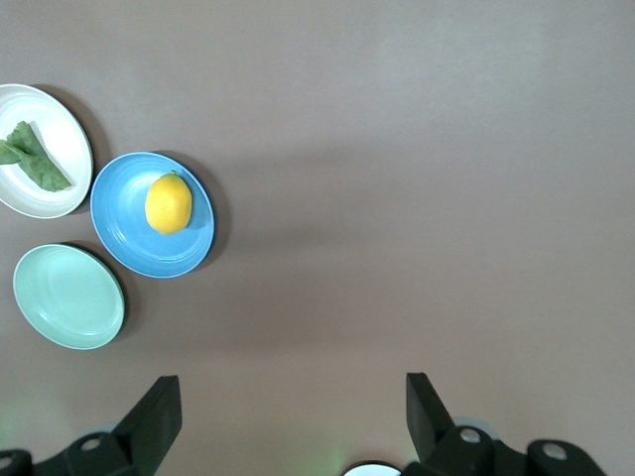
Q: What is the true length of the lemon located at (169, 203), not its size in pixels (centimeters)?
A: Roughly 8.7 cm at its longest.
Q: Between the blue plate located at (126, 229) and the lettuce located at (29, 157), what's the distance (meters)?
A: It's about 0.175 m.
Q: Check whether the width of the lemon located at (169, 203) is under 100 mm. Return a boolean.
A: true
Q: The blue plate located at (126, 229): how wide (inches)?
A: Somewhere near 8.0 in.
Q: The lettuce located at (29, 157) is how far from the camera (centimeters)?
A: I'd say 58.2 cm.
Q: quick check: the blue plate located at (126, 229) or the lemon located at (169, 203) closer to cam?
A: Should be the lemon.
